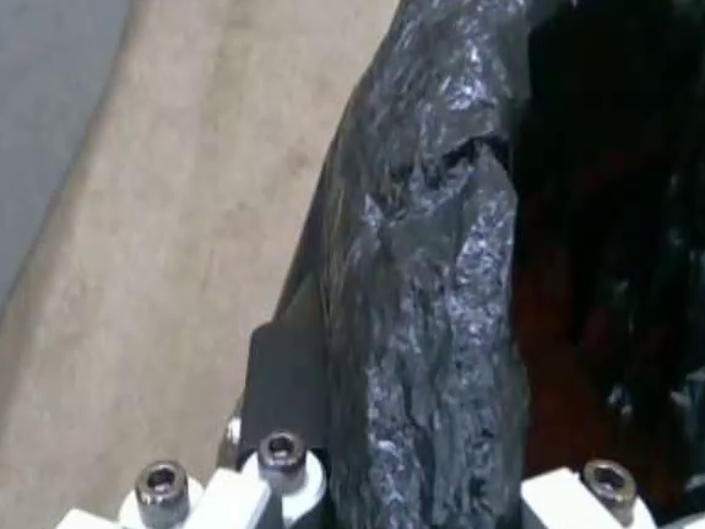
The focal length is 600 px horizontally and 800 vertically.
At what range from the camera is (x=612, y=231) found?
0.209 meters

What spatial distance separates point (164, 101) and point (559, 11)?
23.76 inches

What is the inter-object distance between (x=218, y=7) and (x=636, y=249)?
0.644 m

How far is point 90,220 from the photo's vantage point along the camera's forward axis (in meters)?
0.594

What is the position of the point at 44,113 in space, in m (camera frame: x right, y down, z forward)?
(-0.304, -0.112, 0.569)

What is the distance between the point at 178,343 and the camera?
530mm

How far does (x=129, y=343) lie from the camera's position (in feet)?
1.741

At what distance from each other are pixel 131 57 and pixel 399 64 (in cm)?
66.5

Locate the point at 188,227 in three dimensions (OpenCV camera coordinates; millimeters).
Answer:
(-165, -28, 590)

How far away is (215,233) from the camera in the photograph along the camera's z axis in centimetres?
58.5

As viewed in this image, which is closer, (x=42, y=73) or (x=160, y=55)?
(x=42, y=73)

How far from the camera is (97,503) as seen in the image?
463mm

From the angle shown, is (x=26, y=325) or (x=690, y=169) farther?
(x=26, y=325)

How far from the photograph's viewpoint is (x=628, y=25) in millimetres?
165

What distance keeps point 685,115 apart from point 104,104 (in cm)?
62.2

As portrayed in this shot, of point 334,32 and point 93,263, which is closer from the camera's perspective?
point 93,263

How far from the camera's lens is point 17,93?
0.525m
